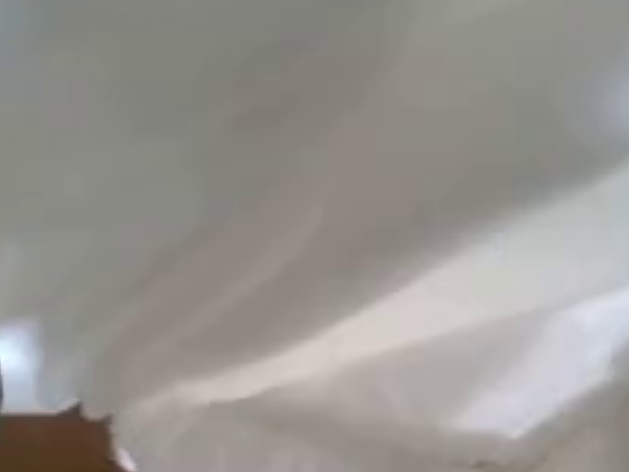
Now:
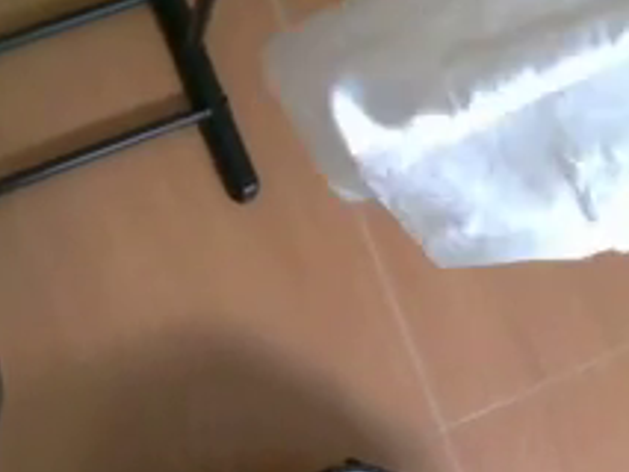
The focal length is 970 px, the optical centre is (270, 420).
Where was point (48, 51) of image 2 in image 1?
out of view
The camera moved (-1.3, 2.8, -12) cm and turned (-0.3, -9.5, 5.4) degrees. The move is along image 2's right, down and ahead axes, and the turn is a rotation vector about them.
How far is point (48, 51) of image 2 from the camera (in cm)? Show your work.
Same point in image 1: out of view, so can't triangulate
Depth ≈ 122.5 cm
